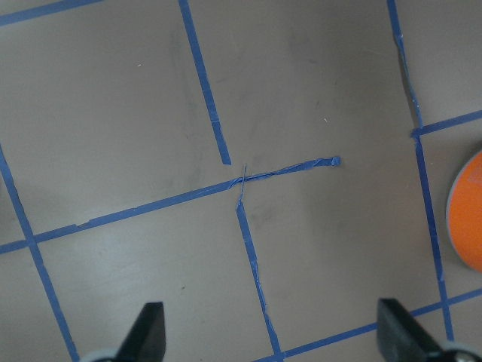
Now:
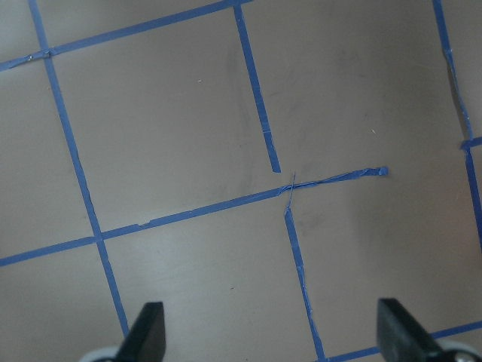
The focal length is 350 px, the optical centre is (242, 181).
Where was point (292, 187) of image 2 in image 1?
[243, 179]
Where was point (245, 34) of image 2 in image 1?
[189, 14]
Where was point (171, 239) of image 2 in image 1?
[114, 239]
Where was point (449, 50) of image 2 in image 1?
[400, 36]
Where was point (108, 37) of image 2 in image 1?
[31, 14]
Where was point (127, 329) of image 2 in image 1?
[70, 337]
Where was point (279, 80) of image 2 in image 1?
[227, 65]
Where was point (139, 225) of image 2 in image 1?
[77, 225]
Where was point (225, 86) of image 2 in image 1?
[168, 71]
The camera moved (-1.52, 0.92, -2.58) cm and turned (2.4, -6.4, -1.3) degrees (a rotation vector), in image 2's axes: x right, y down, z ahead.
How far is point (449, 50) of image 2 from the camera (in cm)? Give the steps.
In image 1: (400, 36)
Lens distortion: small
Corrected for the turn = (400, 36) rotated by (-2.4, 6.4, 1.3) degrees = (450, 49)
Disparity in x = 450 - 449 = 1 px, too small to triangulate
Depth by eye ≈ 42.7 cm
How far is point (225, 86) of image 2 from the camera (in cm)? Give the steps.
In image 1: (168, 71)
Lens distortion: small
Corrected for the turn = (168, 71) rotated by (-2.4, 6.4, 1.3) degrees = (211, 87)
Disparity in x = 211 - 225 = -14 px
Pixels from centre = 211 - 242 = -31 px
Depth = (focal length * move right - pixels from centre * move ahead) / disparity = (350 * (-1.52) - (-31) * (-2.58)) / (-14) = (-532 - 79.98) / (-14) = -611.98 / (-14) = 43.7 cm
